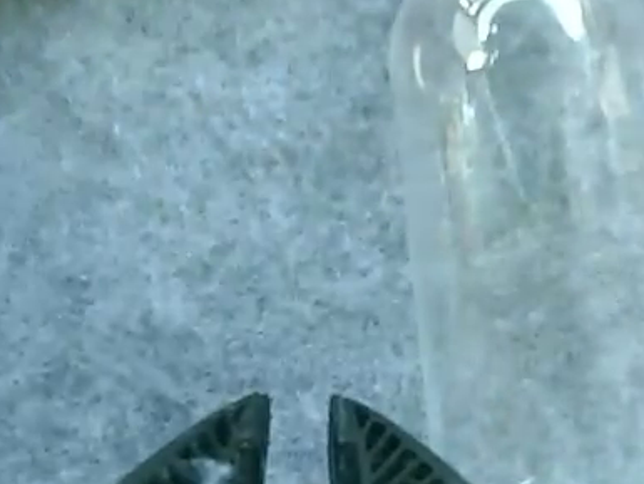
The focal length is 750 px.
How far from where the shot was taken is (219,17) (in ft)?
0.491

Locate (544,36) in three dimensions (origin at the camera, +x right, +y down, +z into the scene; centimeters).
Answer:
(4.3, -4.0, 14.7)

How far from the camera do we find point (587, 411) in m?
0.133

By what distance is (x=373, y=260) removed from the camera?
0.459 ft

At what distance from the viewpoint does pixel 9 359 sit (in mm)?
139

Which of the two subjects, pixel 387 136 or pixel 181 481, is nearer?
pixel 181 481

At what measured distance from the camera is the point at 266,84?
0.481 ft

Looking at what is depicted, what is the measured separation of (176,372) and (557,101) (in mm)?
88

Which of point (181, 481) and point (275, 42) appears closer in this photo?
point (181, 481)

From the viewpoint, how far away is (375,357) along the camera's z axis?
136 millimetres

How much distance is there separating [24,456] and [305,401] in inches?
2.01

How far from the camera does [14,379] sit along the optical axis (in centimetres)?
13.8

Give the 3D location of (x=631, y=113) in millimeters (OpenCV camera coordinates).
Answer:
(59, -24, 143)

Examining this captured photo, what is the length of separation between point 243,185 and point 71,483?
0.062 m

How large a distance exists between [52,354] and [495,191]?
0.087m

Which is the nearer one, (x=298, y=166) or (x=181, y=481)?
(x=181, y=481)

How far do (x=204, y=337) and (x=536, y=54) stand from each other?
8.3cm

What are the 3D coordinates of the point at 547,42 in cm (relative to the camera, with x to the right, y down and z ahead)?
(4.4, -3.8, 14.7)

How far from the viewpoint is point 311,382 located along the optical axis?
0.136 metres

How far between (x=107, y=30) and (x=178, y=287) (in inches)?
2.05

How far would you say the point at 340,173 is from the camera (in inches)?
5.63
